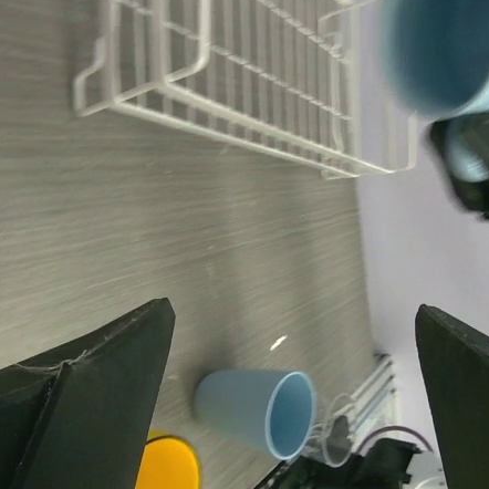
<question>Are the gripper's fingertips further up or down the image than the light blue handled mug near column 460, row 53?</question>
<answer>In the image, the gripper's fingertips appear further down.</answer>
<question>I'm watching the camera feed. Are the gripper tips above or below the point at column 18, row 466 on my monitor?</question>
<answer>In the image, the gripper tips are above the point at column 18, row 466.</answer>
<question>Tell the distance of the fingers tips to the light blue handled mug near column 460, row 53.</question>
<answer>The light blue handled mug near column 460, row 53 is 22.0 centimeters away.</answer>
